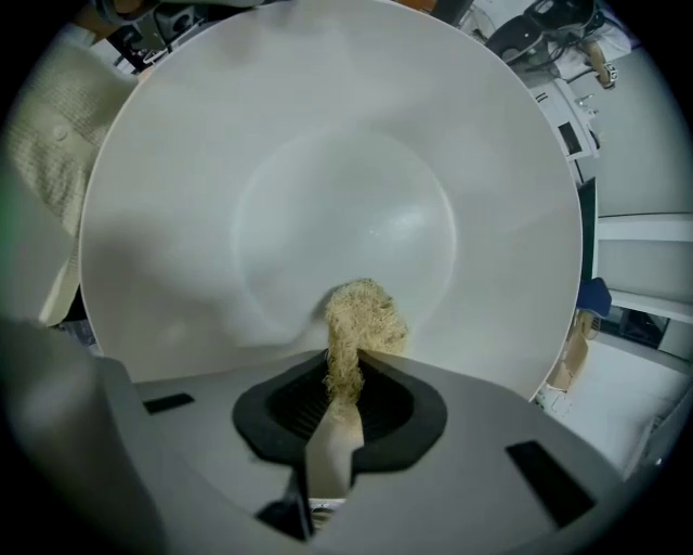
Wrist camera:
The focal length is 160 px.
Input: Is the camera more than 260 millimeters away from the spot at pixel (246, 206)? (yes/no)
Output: No
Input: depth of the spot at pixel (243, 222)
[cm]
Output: Roughly 11.6 centimeters from the viewpoint.
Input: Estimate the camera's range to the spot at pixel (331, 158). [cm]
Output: 13.3 centimeters or so.
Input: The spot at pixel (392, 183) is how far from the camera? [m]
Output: I'd say 0.145 meters.
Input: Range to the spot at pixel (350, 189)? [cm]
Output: Close to 13.9 centimeters.
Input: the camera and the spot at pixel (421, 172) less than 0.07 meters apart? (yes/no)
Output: No
